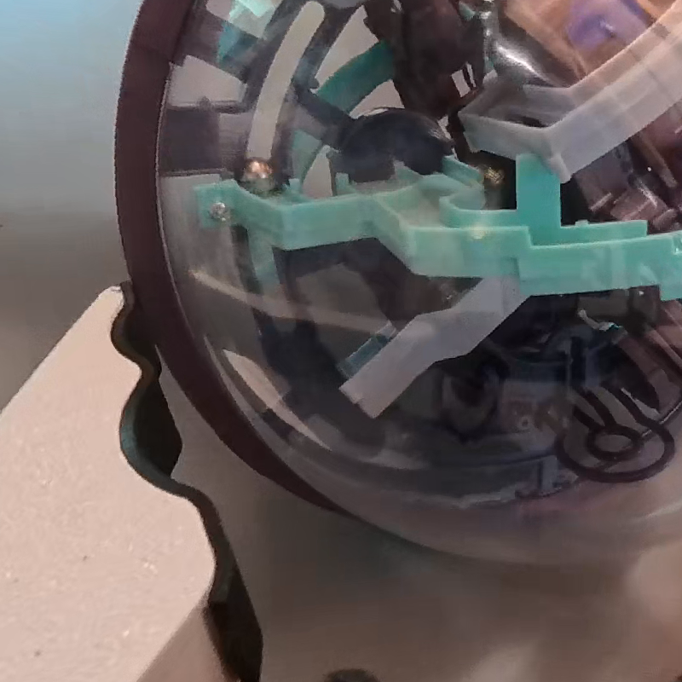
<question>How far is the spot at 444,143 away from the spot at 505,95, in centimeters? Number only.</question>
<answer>1.1</answer>
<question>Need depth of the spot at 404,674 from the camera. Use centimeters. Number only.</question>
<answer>16.7</answer>
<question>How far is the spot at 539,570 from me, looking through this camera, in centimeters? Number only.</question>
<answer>17.7</answer>
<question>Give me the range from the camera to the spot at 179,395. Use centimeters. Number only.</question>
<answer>22.5</answer>
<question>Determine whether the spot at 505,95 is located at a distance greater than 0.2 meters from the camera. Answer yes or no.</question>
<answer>No</answer>
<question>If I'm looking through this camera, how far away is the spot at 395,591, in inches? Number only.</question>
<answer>7.1</answer>
